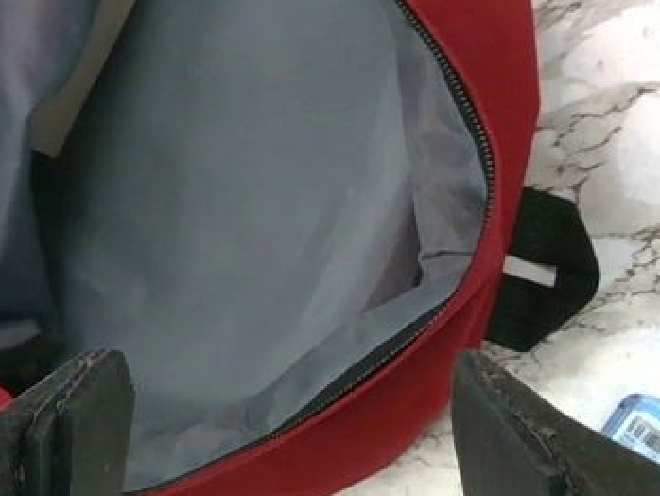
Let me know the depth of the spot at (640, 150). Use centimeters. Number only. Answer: 28.2
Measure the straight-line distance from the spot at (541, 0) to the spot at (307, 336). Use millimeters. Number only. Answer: 152
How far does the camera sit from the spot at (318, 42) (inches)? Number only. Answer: 12.6
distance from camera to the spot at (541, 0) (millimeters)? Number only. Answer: 306
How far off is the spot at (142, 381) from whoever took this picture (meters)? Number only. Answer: 0.332
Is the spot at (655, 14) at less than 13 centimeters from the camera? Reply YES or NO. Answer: NO
